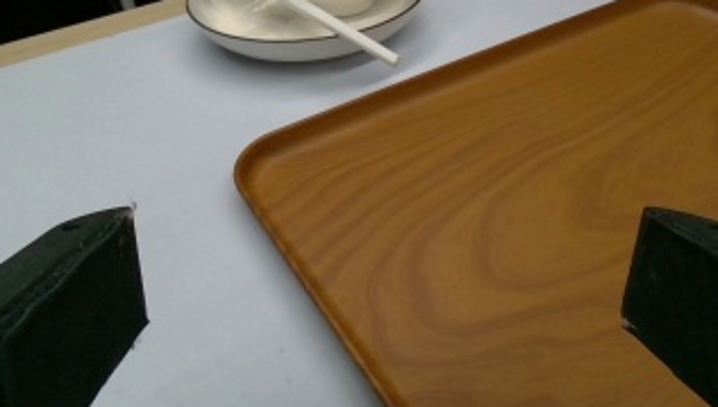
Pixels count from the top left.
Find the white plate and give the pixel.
(244, 21)
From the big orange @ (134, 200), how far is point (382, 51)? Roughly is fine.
I can't answer that: there isn't a big orange in the photo.
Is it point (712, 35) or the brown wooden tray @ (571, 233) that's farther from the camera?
point (712, 35)
